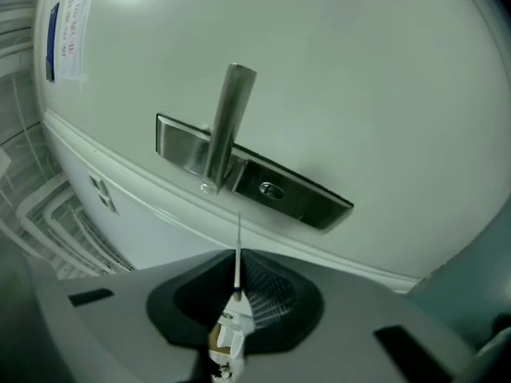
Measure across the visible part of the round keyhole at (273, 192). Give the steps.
True size ≈ 3.9 cm
Opposite edges: (260, 185), (283, 197)
Apparent size = sqrt((283 - 260)^2 + (197 - 185)^2) = 26 px
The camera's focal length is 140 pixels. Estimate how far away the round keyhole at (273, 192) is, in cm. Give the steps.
Distance from the camera = focal length * true size / apparent size = 140 * 3.9 / 26 = 21.0 cm
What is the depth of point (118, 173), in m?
0.293
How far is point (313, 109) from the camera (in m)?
0.134
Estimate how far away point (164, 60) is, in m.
0.137
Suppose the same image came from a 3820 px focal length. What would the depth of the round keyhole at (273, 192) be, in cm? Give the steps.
Distance from the camera = focal length * true size / apparent size = 3820 * 3.9 / 26 = 573.0 cm
